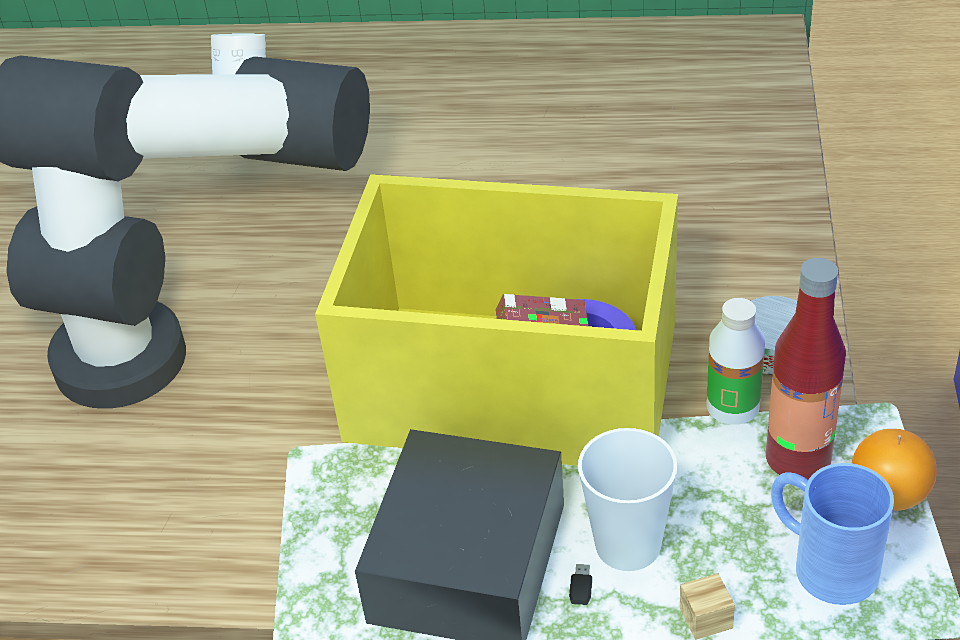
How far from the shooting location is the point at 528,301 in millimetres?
1384

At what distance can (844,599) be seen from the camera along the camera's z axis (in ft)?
4.06

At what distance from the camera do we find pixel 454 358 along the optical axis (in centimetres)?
130.7

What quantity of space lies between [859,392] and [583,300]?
1088 millimetres

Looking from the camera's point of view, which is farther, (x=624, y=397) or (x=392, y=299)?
(x=392, y=299)

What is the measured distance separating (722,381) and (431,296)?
0.33 meters

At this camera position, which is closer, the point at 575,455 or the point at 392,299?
the point at 575,455

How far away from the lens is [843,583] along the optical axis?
122.3 centimetres

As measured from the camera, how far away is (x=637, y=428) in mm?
1324

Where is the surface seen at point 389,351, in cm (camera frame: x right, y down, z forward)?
(-8.1, 2.8, 131.7)

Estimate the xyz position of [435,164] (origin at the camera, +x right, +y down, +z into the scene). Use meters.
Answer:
(-0.052, -0.182, 1.728)

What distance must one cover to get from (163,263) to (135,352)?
0.312ft

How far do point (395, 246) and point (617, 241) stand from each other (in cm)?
22.7

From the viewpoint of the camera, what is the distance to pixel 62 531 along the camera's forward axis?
1.37 meters

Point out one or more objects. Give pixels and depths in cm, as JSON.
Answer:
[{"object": "USB stick", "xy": [581, 585], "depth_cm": 126.7}, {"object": "mug", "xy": [833, 548], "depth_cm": 119.6}]

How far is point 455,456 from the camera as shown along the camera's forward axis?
1295 mm

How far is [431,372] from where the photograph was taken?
4.350 ft

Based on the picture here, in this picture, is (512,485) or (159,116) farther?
(159,116)
